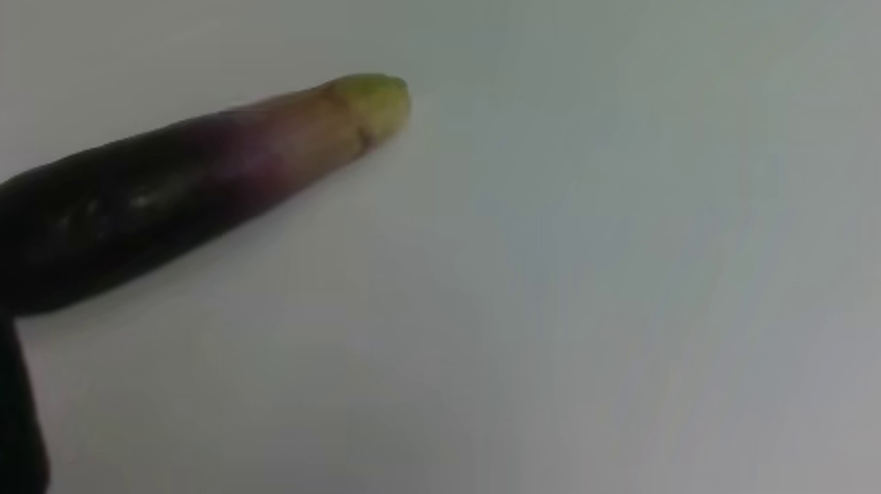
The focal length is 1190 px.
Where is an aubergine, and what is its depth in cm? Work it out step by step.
Position in the image: (92, 220)
Edge pixels: (166, 126), (206, 240)
Size in the image = sqrt((206 - 166)^2 + (240 - 126)^2) = 121 px
Real size ≈ 4.0 cm
Distance = focal length * real size / size in the image = 1190 * 4.0 / 121 = 39.3 cm
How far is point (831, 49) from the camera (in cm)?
46.3
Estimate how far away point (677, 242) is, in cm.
41.7
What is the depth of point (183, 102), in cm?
44.9
